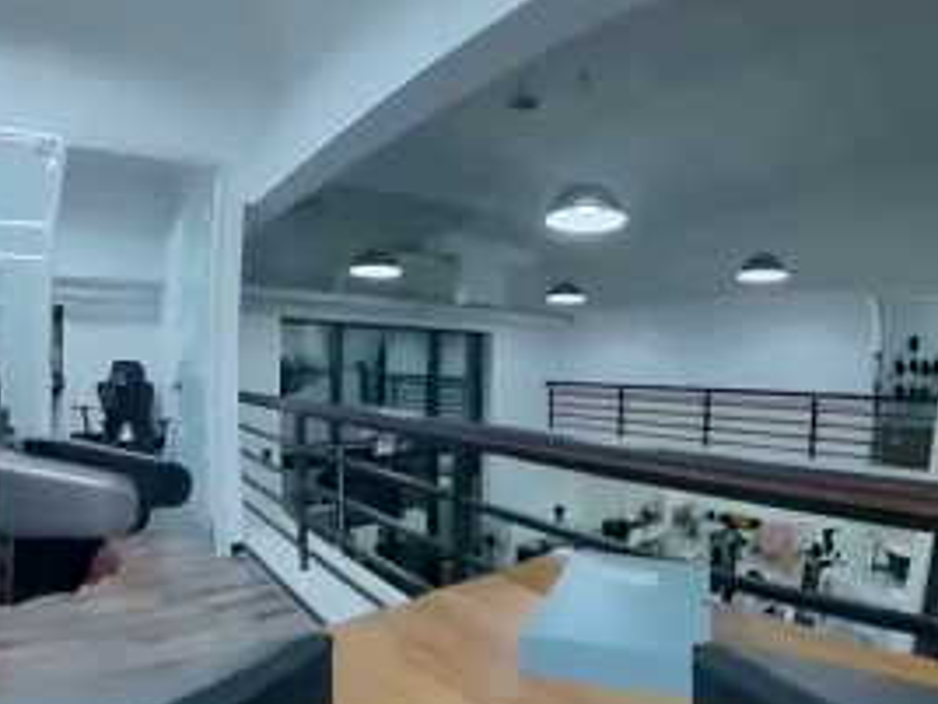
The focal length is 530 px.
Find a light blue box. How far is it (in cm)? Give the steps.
Location: (624, 625)
Opposite edges: (536, 613), (707, 632)
Size in pixels = sqrt((707 - 536)^2 + (632 - 613)^2) = 172 px
Actual size: about 23.0 cm
Distance from the camera = focal length * actual size / size in pixels = 530 * 23.0 / 172 = 70.9 cm
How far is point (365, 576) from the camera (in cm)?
237.1
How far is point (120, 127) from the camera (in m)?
2.310
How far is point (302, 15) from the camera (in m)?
2.408
